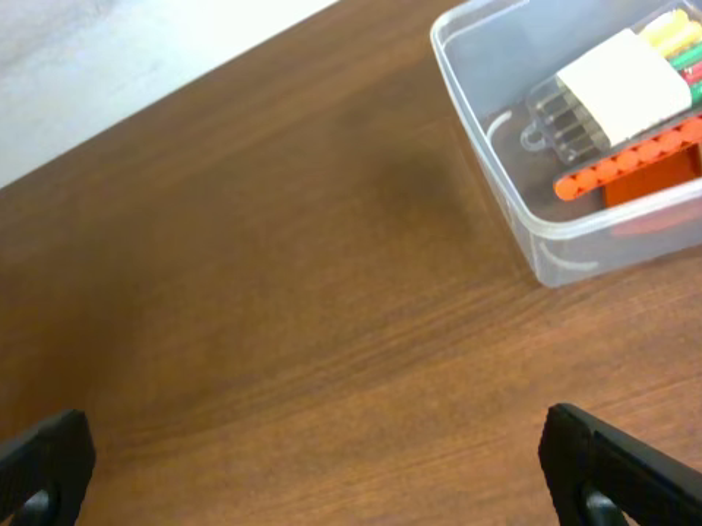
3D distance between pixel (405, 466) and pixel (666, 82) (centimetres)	29.5
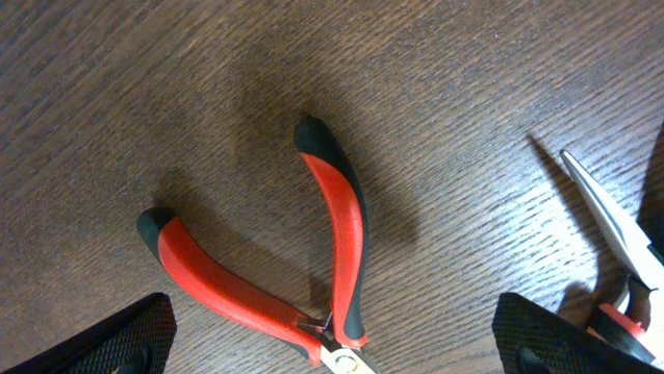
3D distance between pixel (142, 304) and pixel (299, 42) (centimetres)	8.5
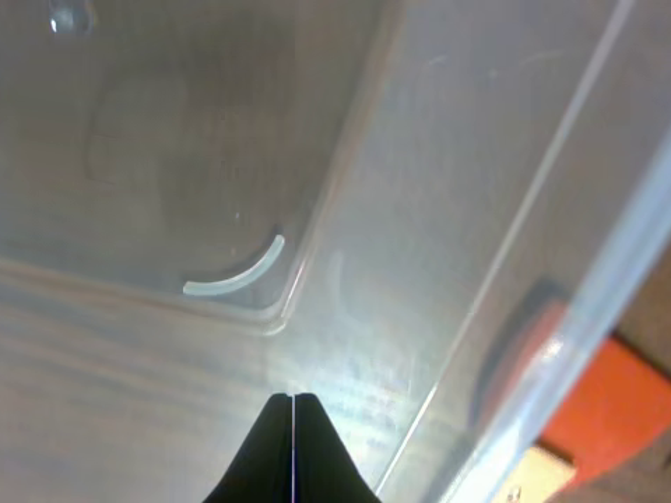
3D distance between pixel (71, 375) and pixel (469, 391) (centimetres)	15.8
